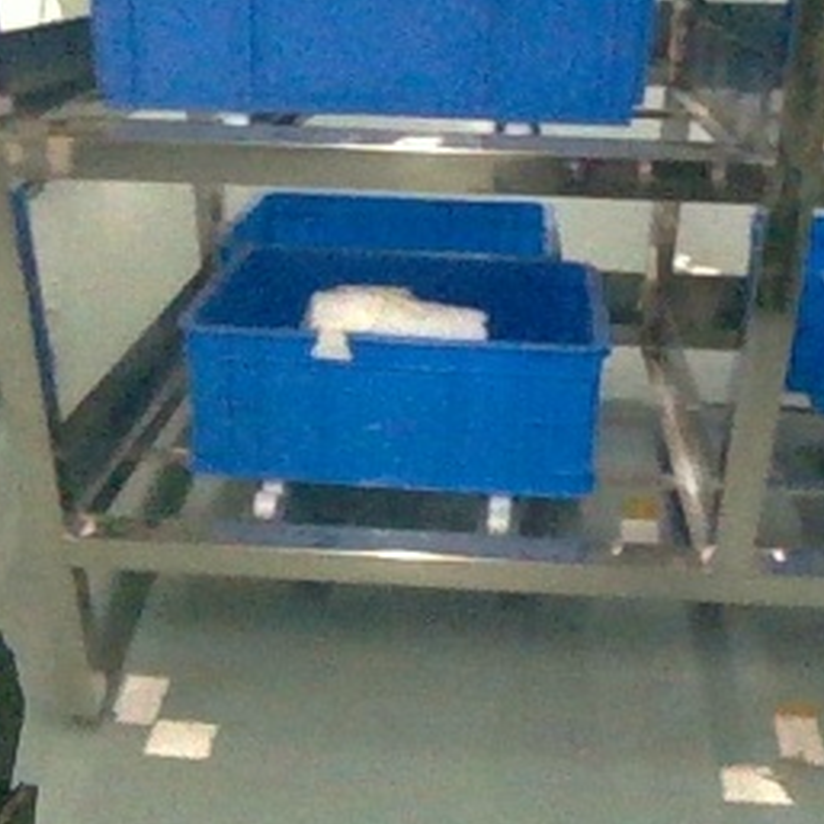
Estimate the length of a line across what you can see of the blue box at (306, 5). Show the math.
Actual span ≈ 44.6 cm
Endpoints: (96, 2), (653, 12)
Span in the image = sqrt((653 - 96)^2 + (12 - 2)^2) = 557 px
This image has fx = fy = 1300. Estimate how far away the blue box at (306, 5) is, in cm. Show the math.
Depth = focal length * actual span / span in the image = 1300 * 44.6 / 557 = 104.1 cm
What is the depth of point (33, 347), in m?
1.14
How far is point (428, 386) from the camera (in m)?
1.27
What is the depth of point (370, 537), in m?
1.26
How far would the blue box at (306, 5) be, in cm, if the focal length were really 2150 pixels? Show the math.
Depth = focal length * actual span / span in the image = 2150 * 44.6 / 557 = 172.2 cm
